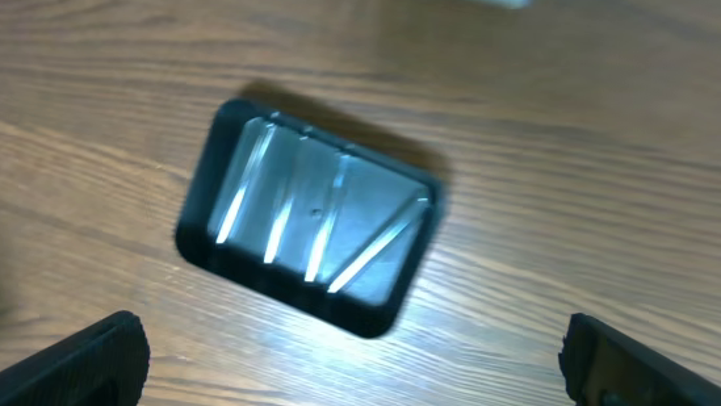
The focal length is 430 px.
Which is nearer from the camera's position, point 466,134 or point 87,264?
point 466,134

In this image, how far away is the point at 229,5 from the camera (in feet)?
1.141

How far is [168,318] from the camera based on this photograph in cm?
37.4

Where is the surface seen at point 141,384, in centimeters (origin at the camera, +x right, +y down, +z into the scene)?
(-5.0, 4.1, 9.6)

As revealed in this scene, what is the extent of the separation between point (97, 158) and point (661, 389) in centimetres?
41.2

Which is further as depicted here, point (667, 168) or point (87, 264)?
point (87, 264)

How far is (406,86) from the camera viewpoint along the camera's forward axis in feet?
1.123

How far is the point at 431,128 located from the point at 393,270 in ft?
0.387

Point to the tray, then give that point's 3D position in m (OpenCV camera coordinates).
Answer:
(210, 204), at (-0.121, 0.001, 0.346)

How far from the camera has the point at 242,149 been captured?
1.150 ft

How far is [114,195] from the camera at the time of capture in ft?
1.206

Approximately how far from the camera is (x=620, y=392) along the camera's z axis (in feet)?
0.251

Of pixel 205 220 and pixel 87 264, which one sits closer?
pixel 205 220

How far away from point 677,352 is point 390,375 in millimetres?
231

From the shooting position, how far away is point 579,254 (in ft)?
1.131

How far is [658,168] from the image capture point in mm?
335

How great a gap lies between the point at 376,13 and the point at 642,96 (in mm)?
215

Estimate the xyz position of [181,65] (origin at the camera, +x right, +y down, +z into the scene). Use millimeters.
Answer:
(-149, -115, 355)
